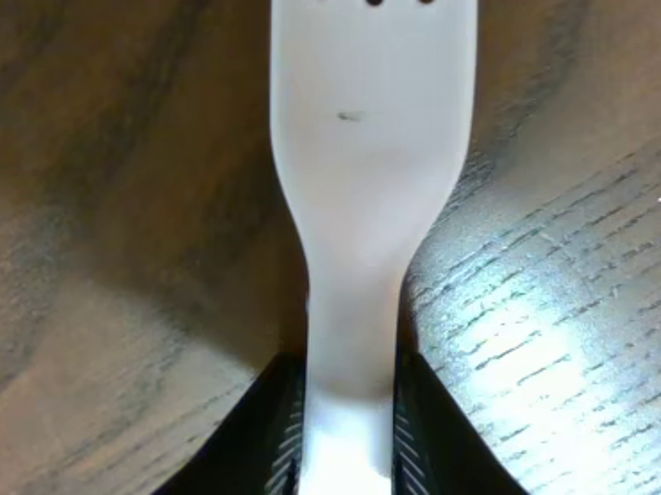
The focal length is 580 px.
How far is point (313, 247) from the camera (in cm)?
8.3
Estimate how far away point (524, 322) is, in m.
0.091
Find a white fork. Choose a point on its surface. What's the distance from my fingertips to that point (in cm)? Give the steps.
Where the fingertips would meet: pixel (343, 398), depth: about 9.5 cm
White fork: pixel (372, 63), depth: about 7.3 cm
Forward = object depth - fingertip depth = 7.3 - 9.5 = -2.2 cm
Right of the fingertips: about 0.4 cm
Down from the fingertips: about -5.0 cm
Distance = sqrt(forward^2 + right^2 + down^2) = sqrt((-2.2)^2 + 0.4^2 + (-5.0)^2) = 5.5 cm
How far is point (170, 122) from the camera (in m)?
0.079
